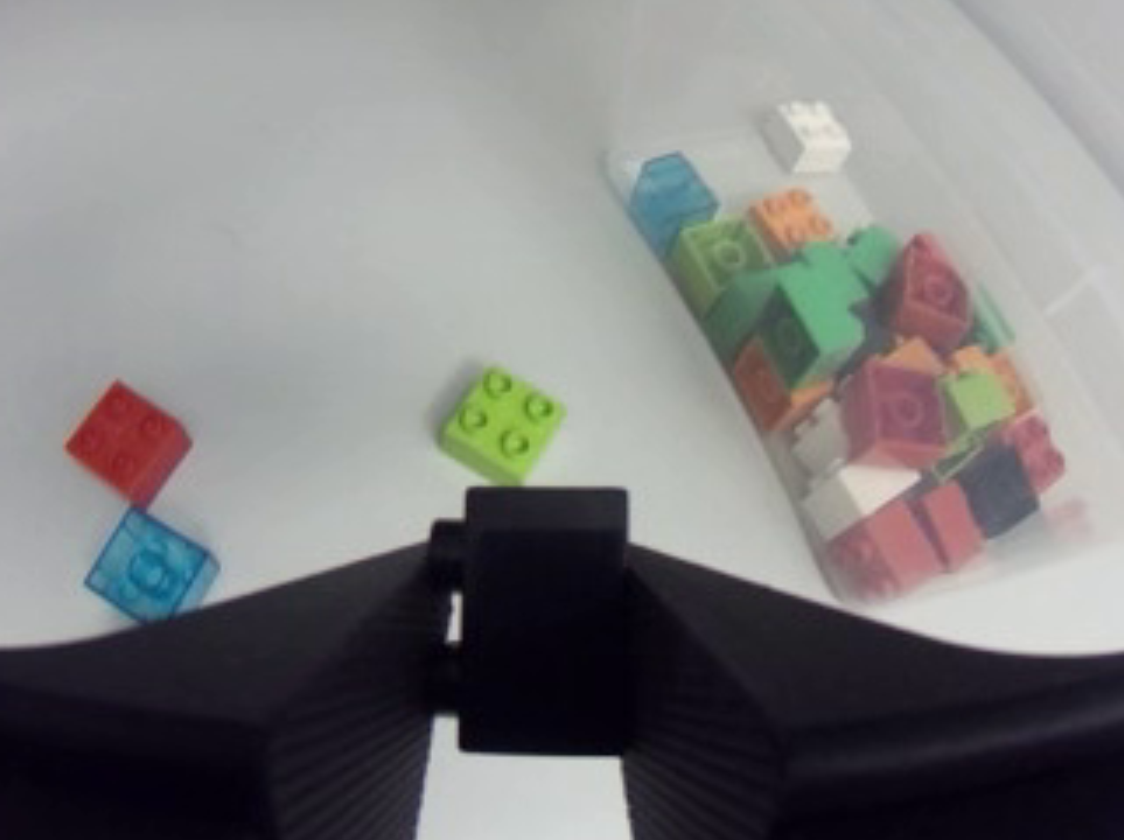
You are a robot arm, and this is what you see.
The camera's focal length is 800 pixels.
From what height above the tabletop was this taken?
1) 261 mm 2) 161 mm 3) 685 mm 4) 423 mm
1) 261 mm
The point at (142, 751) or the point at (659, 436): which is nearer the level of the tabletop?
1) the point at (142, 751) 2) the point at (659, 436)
2) the point at (659, 436)
